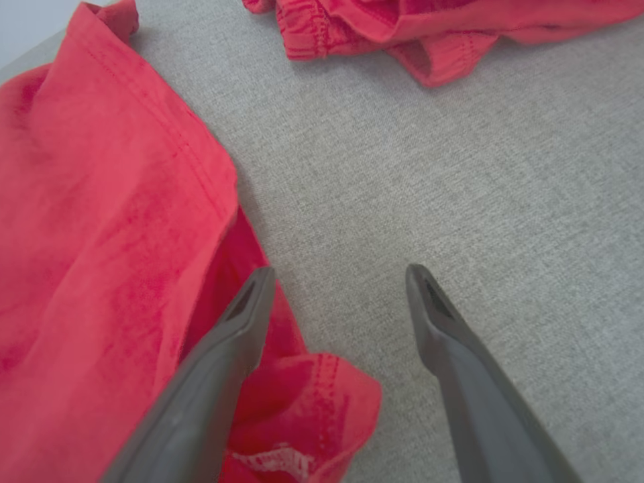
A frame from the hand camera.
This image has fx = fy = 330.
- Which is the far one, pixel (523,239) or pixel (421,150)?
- pixel (421,150)
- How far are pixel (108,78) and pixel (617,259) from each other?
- 25.1cm
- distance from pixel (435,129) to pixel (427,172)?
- 2.1cm
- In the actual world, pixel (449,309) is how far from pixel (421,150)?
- 7.5cm
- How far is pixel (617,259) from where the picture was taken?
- 10.1cm
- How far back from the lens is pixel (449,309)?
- 8.3cm
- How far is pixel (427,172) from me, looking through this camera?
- 12.9cm
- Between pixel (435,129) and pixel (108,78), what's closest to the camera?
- pixel (435,129)
